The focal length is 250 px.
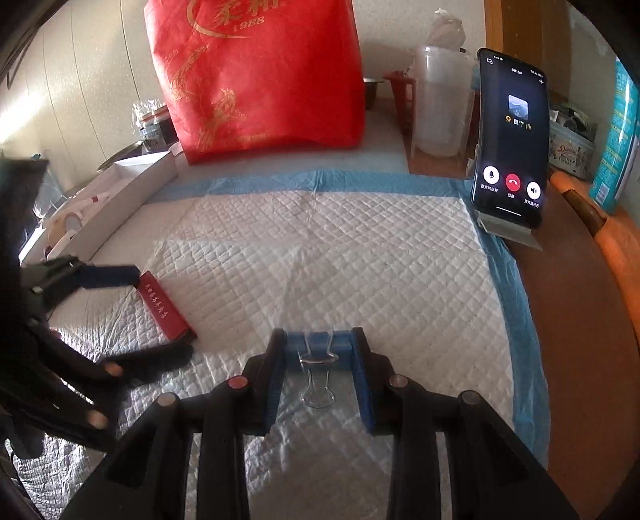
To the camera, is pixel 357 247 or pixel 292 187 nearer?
pixel 357 247

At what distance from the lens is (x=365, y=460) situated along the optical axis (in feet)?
0.280

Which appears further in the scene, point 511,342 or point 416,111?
point 416,111

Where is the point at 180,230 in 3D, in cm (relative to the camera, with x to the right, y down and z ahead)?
(-13.2, -3.8, 20.9)

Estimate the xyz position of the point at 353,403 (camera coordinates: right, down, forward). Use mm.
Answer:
(17, 63, 105)

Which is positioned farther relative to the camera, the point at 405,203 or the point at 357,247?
the point at 405,203

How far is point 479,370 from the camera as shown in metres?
0.103

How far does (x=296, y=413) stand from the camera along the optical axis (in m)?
0.104

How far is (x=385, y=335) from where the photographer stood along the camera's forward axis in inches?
4.97

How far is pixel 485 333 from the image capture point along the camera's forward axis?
116 mm

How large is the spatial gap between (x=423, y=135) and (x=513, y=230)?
16.6 centimetres

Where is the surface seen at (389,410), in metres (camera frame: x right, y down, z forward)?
(0.022, 0.043, 0.065)

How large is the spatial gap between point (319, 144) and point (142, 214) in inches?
9.39

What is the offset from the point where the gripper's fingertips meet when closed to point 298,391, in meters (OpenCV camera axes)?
(-0.011, 0.023, -0.018)

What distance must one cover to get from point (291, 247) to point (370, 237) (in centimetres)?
5.8

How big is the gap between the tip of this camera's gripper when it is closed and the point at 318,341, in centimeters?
1.5

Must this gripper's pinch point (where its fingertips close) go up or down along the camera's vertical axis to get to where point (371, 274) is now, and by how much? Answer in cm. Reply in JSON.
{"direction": "up", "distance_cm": 3.4}

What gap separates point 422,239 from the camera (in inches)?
6.70

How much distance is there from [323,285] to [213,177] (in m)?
0.225

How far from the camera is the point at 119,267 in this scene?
0.148 metres

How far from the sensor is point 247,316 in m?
0.142

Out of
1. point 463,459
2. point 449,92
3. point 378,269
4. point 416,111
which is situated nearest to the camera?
point 463,459

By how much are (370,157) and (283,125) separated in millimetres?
109

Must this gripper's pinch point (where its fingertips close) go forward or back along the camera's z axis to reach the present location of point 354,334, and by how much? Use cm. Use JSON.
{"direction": "back", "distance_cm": 1.9}

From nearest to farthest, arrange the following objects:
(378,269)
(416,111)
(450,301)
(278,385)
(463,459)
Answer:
(463,459)
(278,385)
(450,301)
(378,269)
(416,111)

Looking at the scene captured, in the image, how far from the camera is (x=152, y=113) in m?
0.421

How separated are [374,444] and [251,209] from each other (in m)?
0.206
